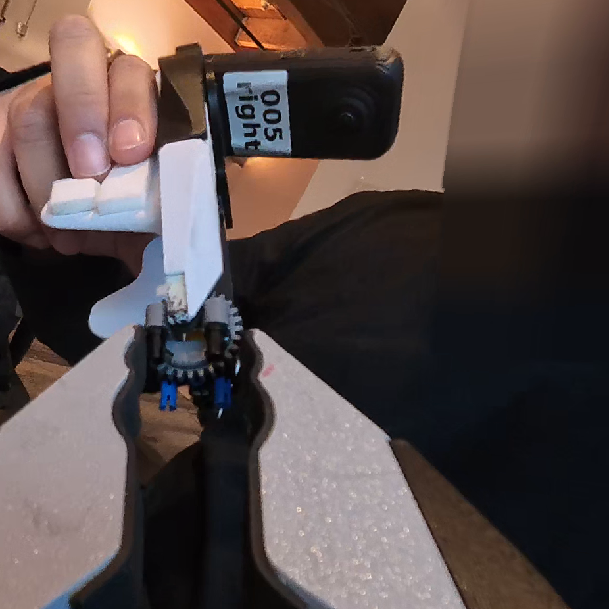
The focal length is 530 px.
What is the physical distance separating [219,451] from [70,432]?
0.758 ft

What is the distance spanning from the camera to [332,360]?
0.332 m

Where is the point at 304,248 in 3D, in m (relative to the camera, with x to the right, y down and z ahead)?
(-0.004, -0.040, 0.433)

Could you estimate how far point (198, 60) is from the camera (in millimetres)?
194

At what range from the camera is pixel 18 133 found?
0.682 feet

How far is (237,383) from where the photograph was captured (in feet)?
0.469

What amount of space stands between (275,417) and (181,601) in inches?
7.67

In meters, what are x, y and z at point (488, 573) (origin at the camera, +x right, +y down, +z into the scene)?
(0.024, 0.036, 0.073)

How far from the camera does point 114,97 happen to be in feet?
0.635

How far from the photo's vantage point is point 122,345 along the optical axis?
0.372 feet

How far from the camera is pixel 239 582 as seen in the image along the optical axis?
240mm

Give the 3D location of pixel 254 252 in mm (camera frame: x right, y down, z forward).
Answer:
(-45, -42, 458)

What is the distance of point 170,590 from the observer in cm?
24.2

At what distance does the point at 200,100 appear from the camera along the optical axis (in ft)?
0.594
